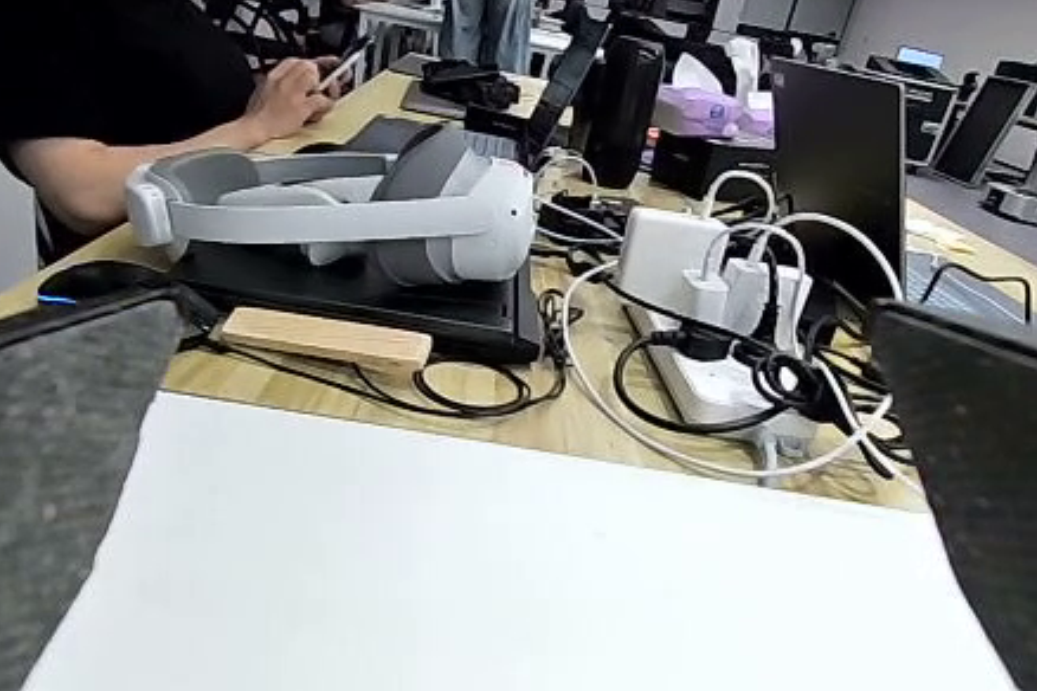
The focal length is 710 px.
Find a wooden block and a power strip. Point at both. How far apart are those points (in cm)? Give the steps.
Wooden block: pixel (379, 349), depth ≈ 43.4 cm
Power strip: pixel (711, 394), depth ≈ 45.8 cm
Difference in the image plane ≈ 21.0 cm
Depth difference = 45.8 - 43.4 = 2.4 cm
Total distance = √(difference in the image plane² + depth difference²) = √(21.0² + 2.4²) = 21.1 cm
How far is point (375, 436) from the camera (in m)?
0.381
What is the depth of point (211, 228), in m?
0.458
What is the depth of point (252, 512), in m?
0.314
